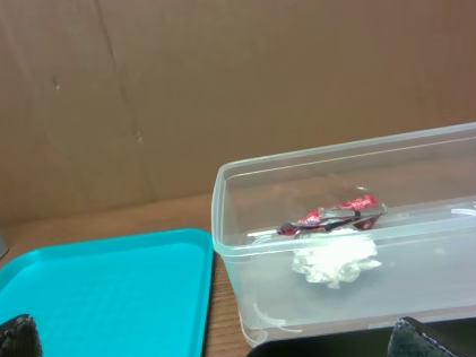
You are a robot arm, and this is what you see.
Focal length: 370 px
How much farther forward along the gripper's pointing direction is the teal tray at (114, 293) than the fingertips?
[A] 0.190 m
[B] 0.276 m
[B] 0.276 m
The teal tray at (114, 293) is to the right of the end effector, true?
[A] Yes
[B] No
[B] No
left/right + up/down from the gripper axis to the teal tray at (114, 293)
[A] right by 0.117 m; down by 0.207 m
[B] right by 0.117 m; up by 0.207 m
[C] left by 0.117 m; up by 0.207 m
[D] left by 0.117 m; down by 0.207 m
[D] left by 0.117 m; down by 0.207 m
